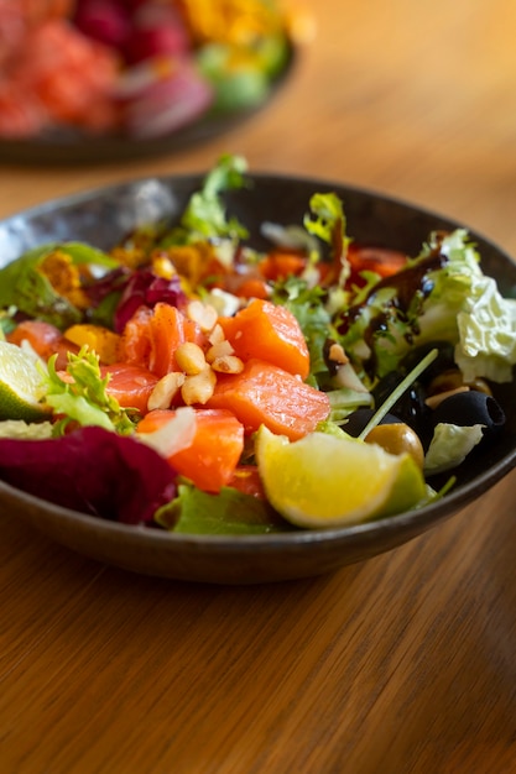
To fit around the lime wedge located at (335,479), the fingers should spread 0.026 meters.
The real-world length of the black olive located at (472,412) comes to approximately 0.023 meters.
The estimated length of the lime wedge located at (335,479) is 0.050 meters.
